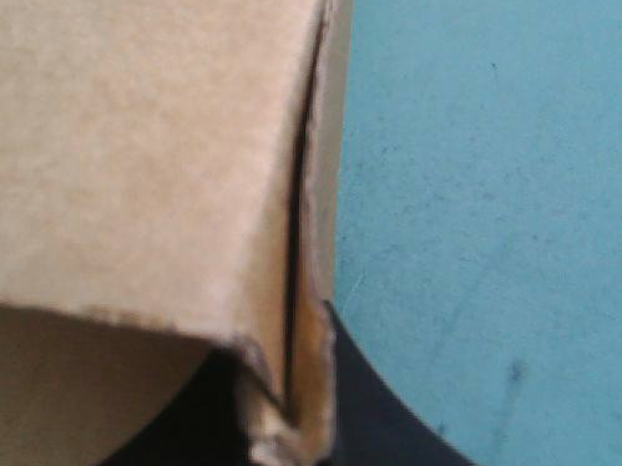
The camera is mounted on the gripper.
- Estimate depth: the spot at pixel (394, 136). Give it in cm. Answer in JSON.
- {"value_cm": 29.2}
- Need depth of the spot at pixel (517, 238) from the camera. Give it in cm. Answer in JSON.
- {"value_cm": 27.5}
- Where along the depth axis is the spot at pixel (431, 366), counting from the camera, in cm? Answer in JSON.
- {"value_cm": 26.0}
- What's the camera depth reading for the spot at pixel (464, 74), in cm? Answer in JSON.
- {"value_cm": 30.2}
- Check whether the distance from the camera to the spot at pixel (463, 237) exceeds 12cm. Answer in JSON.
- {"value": true}
